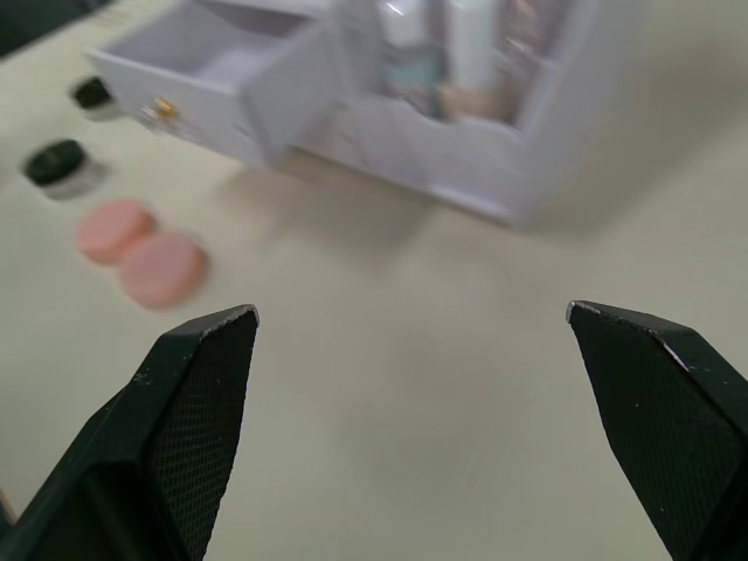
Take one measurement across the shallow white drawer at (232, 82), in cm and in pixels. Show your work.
True size ≈ 14.9 cm
Edge pixels: (93, 59), (336, 99)
Size in the image = √((336 − 93)² + (99 − 59)²) = 246 px
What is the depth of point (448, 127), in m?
0.256
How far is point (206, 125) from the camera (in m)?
0.253
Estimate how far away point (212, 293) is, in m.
0.288
